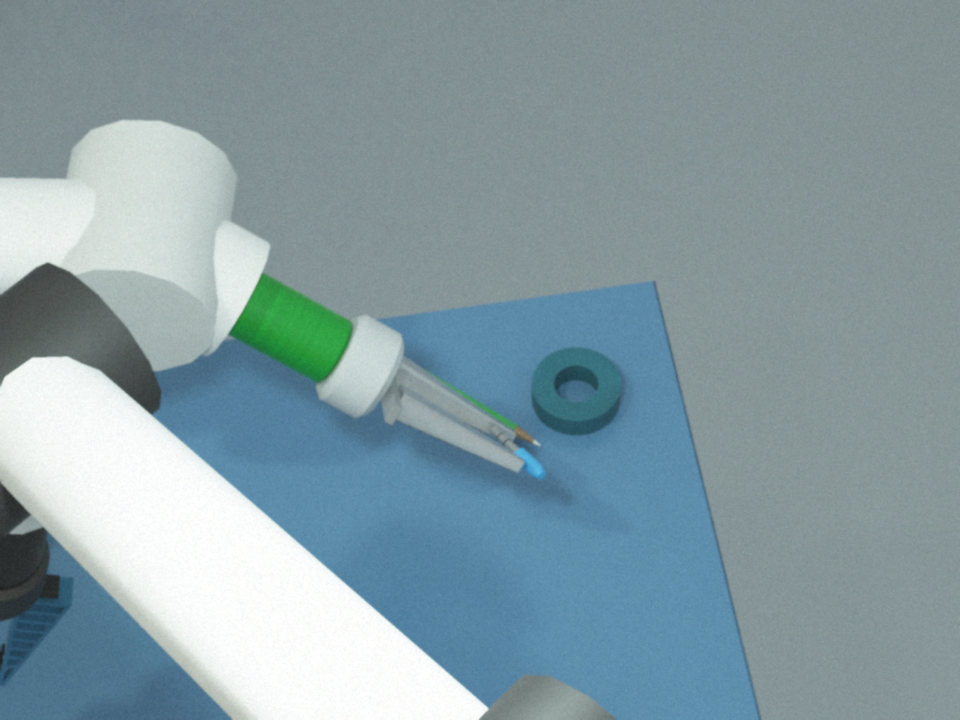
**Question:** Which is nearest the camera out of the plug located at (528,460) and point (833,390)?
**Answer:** Of the plug located at (528,460) and point (833,390), the lower depth value goes to the plug located at (528,460).

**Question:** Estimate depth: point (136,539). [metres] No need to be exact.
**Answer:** Point (136,539) has a depth from the camera of 1.1 m.

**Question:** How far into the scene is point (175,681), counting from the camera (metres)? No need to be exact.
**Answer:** The depth of point (175,681) is 1.7 m.

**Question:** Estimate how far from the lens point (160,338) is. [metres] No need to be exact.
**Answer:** Point (160,338) appears at a camera distance of 1.6 m.

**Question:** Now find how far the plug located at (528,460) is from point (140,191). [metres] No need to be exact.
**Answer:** The segment joining point (140,191) and the plug located at (528,460) has a length of 0.3 m.

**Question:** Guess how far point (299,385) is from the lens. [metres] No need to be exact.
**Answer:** Point (299,385) appears at a camera distance of 1.8 m.

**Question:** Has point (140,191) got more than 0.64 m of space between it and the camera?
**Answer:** Yes

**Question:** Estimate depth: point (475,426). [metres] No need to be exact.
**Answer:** Point (475,426) has a depth from the camera of 1.7 m.

